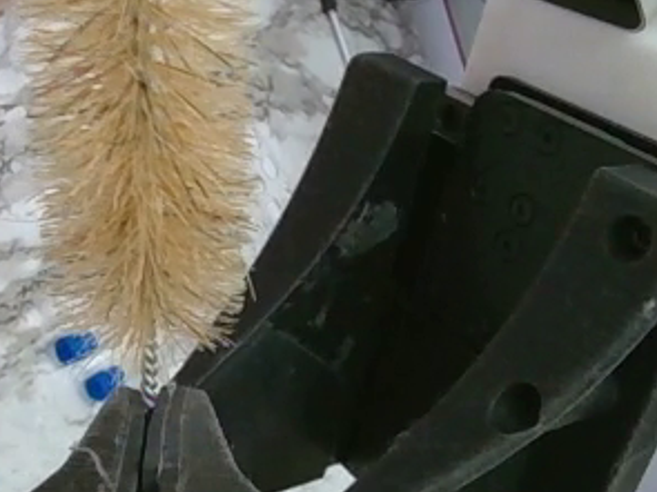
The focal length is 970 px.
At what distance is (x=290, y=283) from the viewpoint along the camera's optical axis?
7.65 inches

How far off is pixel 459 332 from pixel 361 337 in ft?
0.070

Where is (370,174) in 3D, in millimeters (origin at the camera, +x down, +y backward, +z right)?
(-14, -195, 8)

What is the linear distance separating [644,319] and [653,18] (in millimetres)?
58

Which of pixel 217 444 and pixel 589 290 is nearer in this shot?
pixel 217 444

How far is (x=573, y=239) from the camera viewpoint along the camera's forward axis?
0.558 feet

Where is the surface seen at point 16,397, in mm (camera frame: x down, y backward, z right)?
(66, -404, -136)

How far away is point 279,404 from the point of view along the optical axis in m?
0.204

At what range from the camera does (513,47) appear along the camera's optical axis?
0.204 meters

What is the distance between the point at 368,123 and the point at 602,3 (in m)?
0.048

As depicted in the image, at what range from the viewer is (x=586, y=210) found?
0.170 meters

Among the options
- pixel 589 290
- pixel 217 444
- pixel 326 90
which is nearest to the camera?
pixel 217 444

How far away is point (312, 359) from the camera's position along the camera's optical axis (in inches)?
8.08

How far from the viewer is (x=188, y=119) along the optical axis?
0.118m

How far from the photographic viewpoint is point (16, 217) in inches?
16.89

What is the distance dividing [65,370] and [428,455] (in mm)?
297

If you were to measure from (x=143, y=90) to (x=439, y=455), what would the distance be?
0.085 metres

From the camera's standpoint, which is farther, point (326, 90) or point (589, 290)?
point (326, 90)

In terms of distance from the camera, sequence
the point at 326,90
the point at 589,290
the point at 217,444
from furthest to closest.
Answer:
1. the point at 326,90
2. the point at 589,290
3. the point at 217,444

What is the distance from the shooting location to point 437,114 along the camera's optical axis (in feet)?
0.661

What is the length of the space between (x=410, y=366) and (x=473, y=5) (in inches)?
24.24

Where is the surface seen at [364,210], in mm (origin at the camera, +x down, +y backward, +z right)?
(-7, -197, 6)
